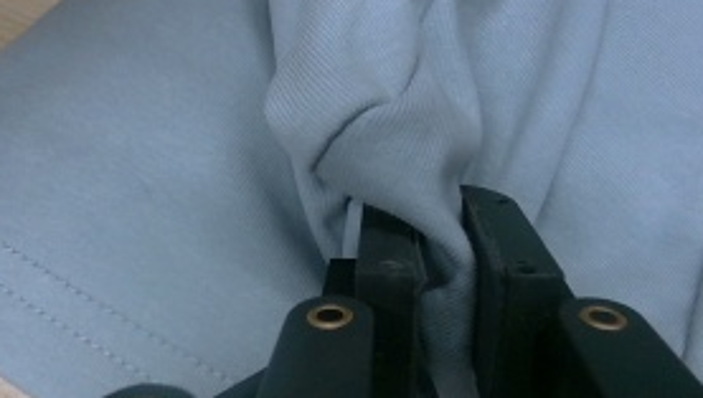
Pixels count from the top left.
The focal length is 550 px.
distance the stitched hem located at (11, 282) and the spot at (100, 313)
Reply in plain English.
The 3D distance between the stitched hem located at (11, 282) and the spot at (100, 313) comes to 1.7 centimeters.
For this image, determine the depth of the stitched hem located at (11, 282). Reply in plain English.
In camera coordinates, the stitched hem located at (11, 282) has a depth of 10.0 centimeters.
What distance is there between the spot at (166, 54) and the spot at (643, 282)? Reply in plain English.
Straight-line distance, the spot at (166, 54) to the spot at (643, 282): 11.4 centimeters.
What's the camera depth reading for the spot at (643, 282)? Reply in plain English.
The picture puts the spot at (643, 282) at a depth of 10.4 centimeters.
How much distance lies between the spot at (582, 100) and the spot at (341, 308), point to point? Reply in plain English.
The distance of the spot at (582, 100) from the spot at (341, 308) is about 8.3 centimeters.
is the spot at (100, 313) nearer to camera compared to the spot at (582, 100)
Yes.
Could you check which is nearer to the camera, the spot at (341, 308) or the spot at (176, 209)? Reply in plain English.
In the comparison between the spot at (341, 308) and the spot at (176, 209), the closer to the camera is the spot at (341, 308).
